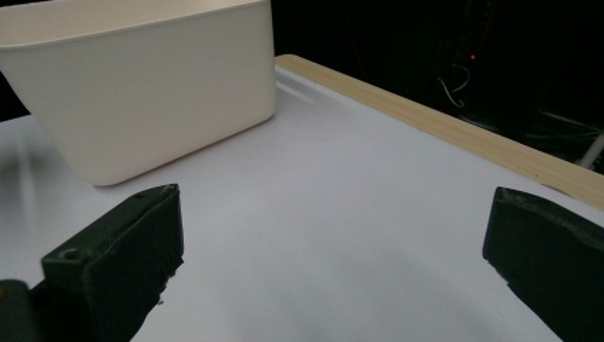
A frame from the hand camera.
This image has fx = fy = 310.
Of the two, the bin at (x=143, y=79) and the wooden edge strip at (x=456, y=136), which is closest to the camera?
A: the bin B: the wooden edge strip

A

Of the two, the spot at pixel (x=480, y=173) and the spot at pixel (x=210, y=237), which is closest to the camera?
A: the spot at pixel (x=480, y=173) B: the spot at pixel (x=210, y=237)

B

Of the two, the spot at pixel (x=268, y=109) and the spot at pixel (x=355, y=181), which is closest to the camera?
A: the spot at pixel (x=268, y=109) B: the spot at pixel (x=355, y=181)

B

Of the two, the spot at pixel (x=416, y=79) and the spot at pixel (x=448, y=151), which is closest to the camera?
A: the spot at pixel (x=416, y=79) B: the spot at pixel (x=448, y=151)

B

